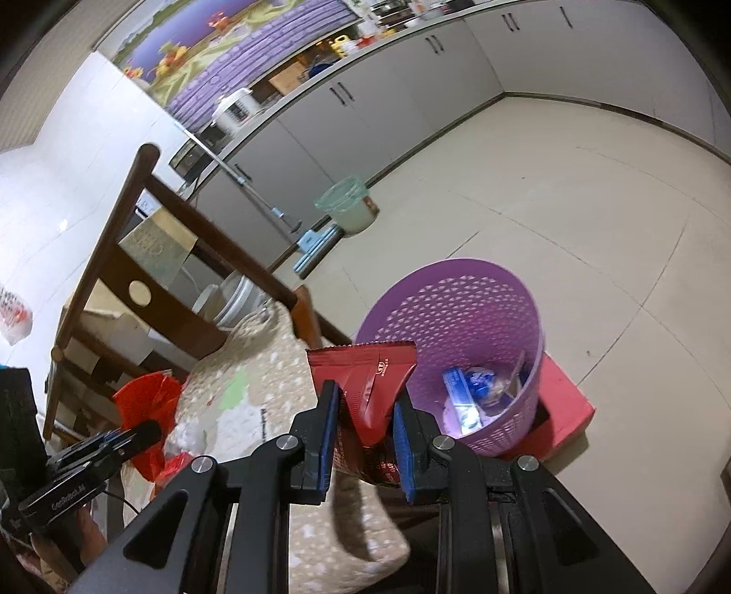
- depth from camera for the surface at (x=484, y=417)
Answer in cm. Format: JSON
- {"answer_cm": 38.6}
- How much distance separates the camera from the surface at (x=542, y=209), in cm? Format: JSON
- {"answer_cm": 81.4}
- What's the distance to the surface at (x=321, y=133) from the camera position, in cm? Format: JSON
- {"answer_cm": 138.5}
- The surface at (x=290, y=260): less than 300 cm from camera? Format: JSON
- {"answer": true}
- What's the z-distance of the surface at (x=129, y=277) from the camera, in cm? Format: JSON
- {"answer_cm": 36.0}
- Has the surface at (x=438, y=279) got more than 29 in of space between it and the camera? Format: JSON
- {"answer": false}
